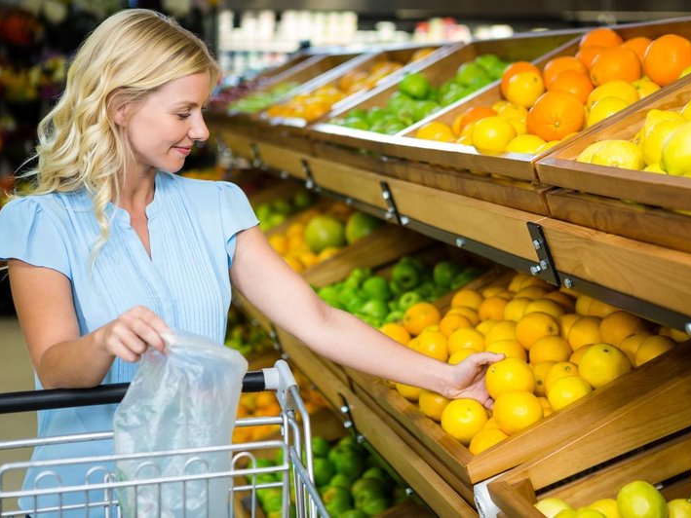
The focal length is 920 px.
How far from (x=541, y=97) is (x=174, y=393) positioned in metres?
1.13

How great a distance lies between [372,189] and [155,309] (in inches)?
36.8

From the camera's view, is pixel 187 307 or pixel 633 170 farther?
pixel 187 307

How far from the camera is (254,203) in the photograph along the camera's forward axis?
186 inches

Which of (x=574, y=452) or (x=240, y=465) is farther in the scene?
(x=240, y=465)

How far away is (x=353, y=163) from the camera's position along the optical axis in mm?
2766

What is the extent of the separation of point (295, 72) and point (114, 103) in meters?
3.42

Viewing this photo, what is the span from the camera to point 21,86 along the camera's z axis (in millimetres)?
6583

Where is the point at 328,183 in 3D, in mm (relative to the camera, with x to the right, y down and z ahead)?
(-54, -246, 2992)

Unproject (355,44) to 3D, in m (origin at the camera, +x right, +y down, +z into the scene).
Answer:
(0.11, -2.34, 9.99)

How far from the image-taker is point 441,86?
3246 millimetres

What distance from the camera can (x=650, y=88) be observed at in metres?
2.04

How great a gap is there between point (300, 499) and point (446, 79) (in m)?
2.21

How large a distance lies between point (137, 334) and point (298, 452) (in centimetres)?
29

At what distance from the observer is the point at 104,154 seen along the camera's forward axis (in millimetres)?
1761

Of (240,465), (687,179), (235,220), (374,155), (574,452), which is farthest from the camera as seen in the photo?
(240,465)

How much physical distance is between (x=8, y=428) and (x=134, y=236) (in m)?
3.10

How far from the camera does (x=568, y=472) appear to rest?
5.27 ft

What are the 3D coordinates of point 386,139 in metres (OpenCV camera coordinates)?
(0.11, -0.31, 2.40)

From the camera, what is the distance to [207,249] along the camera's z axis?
1882 millimetres

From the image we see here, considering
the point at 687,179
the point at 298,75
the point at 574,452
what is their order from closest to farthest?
the point at 687,179, the point at 574,452, the point at 298,75

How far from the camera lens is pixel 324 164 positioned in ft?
9.72
